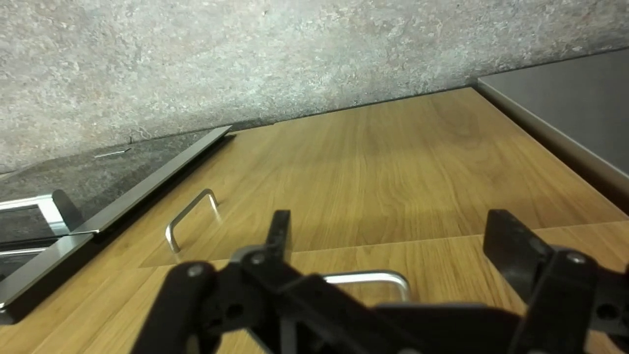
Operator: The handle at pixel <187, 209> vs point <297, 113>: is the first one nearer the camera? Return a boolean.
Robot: true
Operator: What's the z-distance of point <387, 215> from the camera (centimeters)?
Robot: The camera is 34.6 centimeters from point <387, 215>.
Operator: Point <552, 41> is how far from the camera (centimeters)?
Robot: About 82.9 centimeters from the camera.
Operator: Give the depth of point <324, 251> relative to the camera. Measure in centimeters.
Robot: The camera is 31.4 centimeters from point <324, 251>.
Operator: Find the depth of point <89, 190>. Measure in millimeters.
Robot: I'd estimate 647 millimeters.
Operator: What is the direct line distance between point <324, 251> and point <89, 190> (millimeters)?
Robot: That's roughly 533 millimeters.
